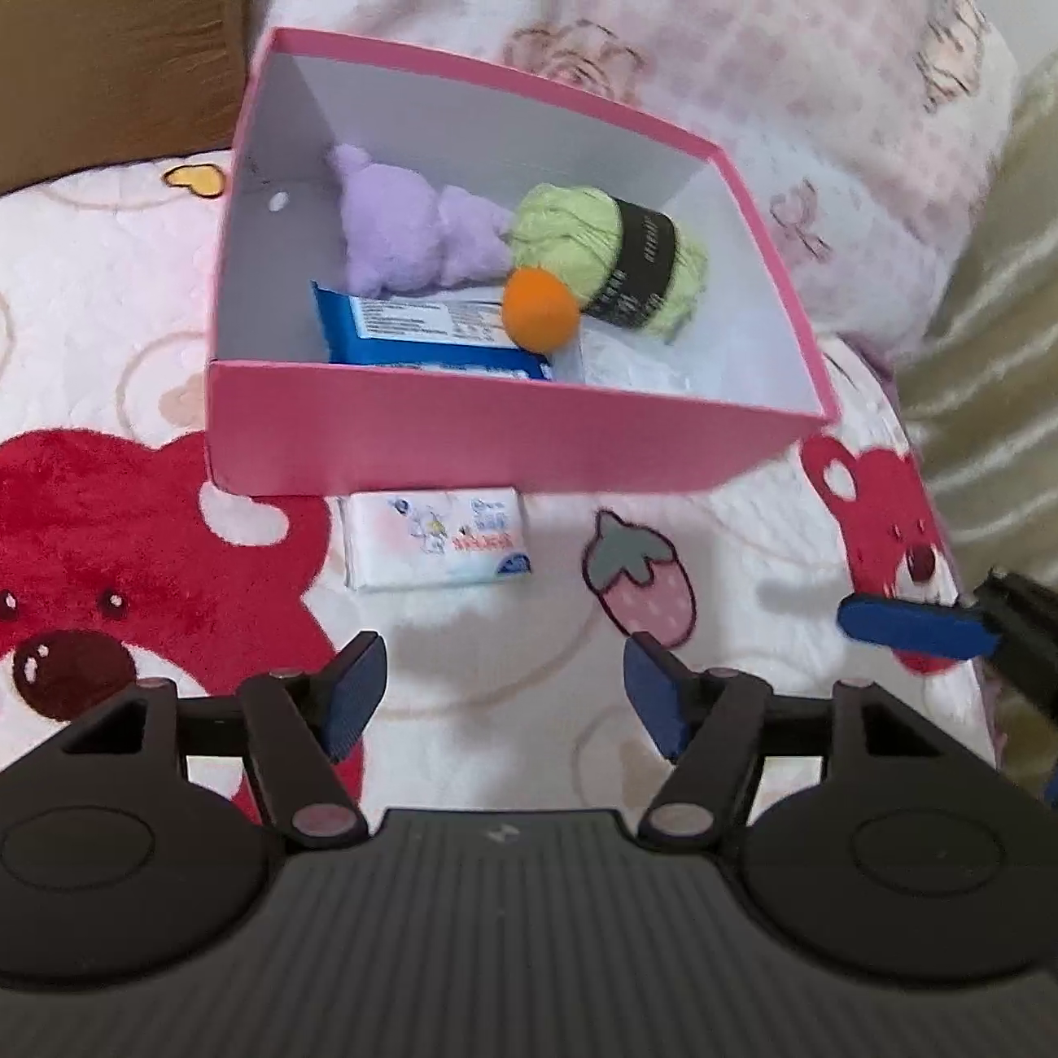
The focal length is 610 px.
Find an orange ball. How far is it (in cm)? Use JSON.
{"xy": [539, 305], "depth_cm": 29.7}
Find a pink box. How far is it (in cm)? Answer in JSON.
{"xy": [509, 443], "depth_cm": 23.9}
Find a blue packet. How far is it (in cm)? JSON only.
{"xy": [427, 334], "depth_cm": 28.6}
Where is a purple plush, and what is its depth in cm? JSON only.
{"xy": [409, 237], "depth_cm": 29.0}
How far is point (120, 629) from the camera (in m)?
0.206
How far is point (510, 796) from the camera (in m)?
0.245
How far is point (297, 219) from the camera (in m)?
0.310
